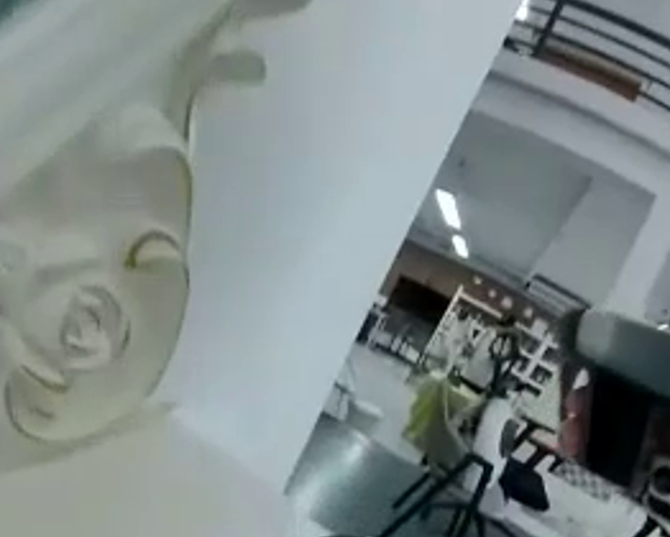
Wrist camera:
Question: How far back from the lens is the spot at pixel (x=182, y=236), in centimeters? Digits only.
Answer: 23.2

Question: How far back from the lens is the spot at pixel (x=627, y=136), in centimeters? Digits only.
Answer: 224.6

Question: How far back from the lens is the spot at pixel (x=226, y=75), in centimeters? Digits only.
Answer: 21.2

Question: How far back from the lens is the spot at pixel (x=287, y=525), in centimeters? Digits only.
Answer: 22.5

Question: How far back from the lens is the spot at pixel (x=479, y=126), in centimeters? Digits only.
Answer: 288.7

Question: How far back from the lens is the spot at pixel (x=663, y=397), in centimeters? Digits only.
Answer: 14.7

